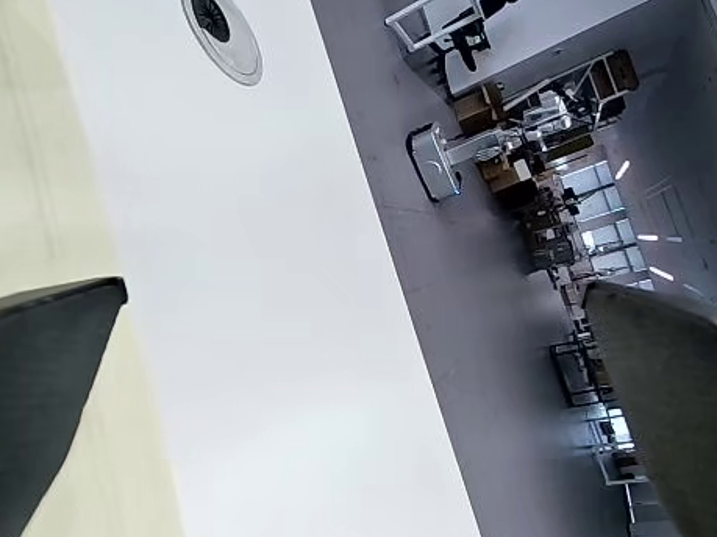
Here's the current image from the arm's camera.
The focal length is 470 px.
Is the round grommet at pixel (217, 28) set back farther from the camera than the spot at pixel (599, 306)? Return a boolean.
True
Please determine how far apart the round grommet at pixel (217, 28) and the spot at pixel (14, 462) are. I need it in mm.
254 millimetres
The spot at pixel (714, 327) vs the spot at pixel (92, 334): is the first one nearer the camera? Return a boolean.
True
Guess how far the spot at pixel (14, 462) is from the lens. I need it in mm.
66 millimetres
Can you see whether the spot at pixel (711, 431) or the spot at pixel (17, 8) is farther from the camera?
The spot at pixel (17, 8)
